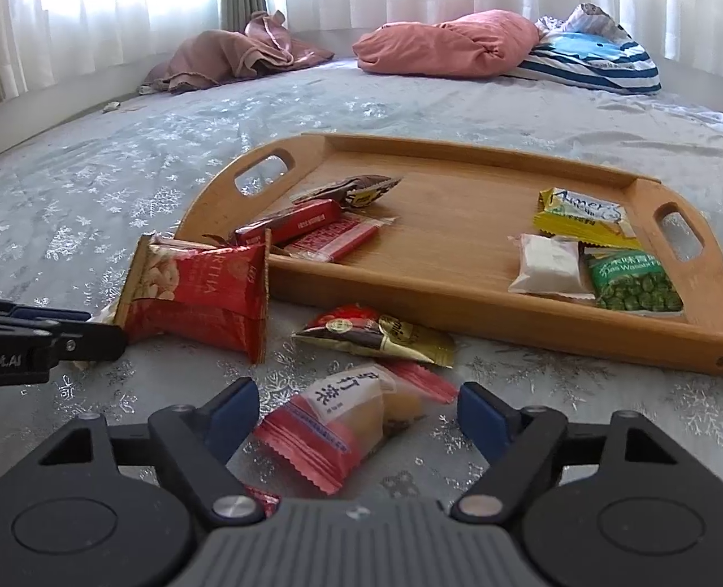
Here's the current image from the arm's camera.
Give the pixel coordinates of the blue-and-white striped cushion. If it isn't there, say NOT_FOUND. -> 596,62
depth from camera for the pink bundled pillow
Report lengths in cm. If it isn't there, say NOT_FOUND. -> 95.6cm
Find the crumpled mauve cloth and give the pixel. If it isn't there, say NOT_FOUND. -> 234,57
